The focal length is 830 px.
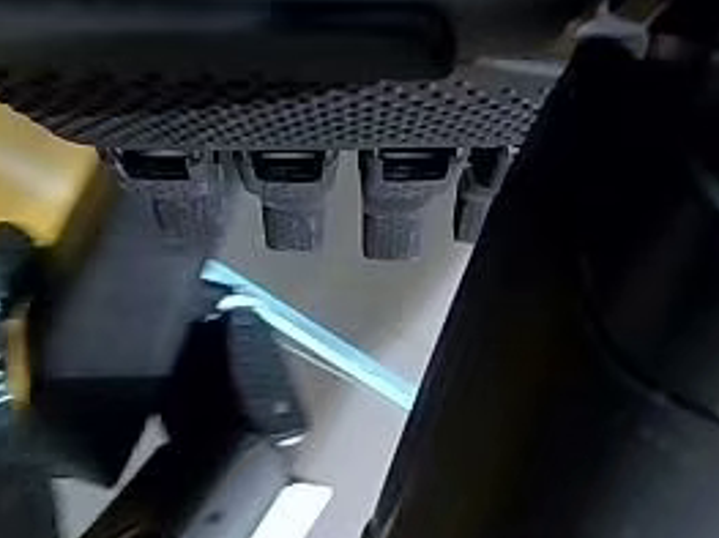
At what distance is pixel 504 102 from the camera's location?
7.6cm

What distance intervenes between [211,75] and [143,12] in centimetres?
1.0

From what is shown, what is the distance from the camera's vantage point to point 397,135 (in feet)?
0.28

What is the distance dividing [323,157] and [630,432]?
2.42 inches

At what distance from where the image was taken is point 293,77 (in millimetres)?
68

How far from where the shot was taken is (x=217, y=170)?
121 millimetres

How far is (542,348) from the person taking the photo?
0.197 feet

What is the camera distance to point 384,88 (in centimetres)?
7.4

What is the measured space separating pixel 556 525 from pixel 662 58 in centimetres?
3.4

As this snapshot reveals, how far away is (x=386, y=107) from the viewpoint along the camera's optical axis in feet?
0.26

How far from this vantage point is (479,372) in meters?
0.07

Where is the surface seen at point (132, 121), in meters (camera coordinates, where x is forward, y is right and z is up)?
(0.085, -0.023, 0.015)

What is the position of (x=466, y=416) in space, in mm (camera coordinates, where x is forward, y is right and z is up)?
(66, 9, -12)

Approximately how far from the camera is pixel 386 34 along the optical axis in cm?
5.9

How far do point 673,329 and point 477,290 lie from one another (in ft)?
0.06

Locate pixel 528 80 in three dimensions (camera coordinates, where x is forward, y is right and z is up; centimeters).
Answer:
(7.2, 1.5, 1.6)

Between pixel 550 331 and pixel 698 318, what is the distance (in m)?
0.01
